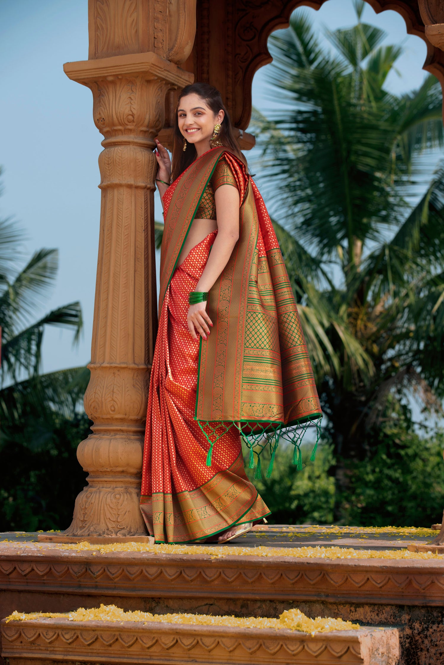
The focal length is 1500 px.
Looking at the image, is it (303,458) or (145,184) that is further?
(303,458)

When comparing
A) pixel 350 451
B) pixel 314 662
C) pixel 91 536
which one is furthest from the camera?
pixel 350 451

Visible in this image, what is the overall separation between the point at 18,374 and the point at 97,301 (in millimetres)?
15032

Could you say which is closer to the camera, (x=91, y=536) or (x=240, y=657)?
(x=240, y=657)

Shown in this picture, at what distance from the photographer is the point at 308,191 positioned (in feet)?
66.8

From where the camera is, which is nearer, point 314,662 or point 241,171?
point 314,662

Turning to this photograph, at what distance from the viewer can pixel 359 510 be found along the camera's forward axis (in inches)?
726

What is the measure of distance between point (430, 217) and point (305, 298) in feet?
7.40

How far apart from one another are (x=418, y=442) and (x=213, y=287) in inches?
516

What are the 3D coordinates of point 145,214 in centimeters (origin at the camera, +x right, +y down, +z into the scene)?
(-34, -52, 663)

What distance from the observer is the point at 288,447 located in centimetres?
2171

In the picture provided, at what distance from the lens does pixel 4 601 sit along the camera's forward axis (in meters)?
5.40

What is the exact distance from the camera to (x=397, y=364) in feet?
61.5

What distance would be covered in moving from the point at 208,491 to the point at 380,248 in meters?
13.5

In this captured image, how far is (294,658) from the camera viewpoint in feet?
12.7

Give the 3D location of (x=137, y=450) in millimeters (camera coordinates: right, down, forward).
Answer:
(-348, 488, 6203)

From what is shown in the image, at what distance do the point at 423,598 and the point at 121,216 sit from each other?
8.65 feet

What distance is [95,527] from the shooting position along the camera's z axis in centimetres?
605

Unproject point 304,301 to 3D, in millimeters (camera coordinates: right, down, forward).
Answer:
(1014, -377, 18451)

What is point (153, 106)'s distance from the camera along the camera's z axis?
21.6ft

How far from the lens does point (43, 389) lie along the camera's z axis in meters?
21.4

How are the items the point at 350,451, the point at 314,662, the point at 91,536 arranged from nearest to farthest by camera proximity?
1. the point at 314,662
2. the point at 91,536
3. the point at 350,451

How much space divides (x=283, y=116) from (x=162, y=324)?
14977mm
